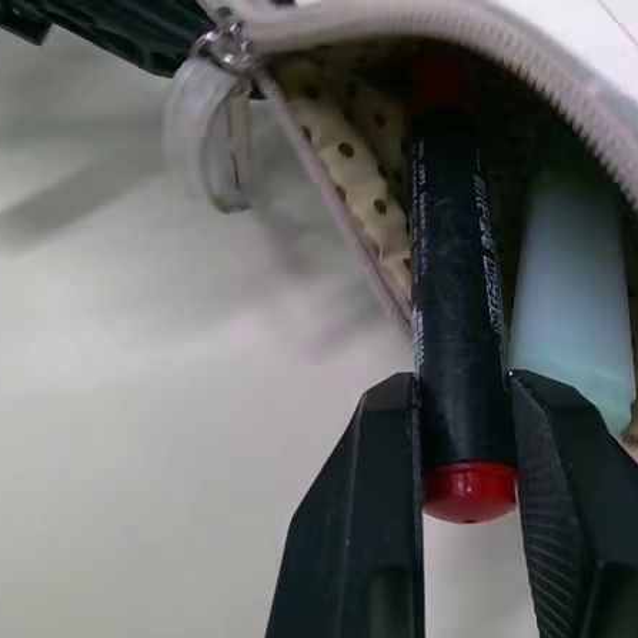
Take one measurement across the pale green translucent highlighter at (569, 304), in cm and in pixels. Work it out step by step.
Physical size ~ 2.5 cm
Opposite edges: (514, 304), (627, 304)
Size in pixels = 627 - 514 = 113 px
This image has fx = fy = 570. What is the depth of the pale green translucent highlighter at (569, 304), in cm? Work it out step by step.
Distance = focal length * physical size / size in pixels = 570 * 2.5 / 113 = 12.6 cm
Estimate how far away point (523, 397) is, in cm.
8.8
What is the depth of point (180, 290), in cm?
14.9
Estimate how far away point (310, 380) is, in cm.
14.7
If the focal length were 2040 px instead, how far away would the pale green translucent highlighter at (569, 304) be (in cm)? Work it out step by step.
Distance = focal length * physical size / size in pixels = 2040 * 2.5 / 113 = 45.1 cm
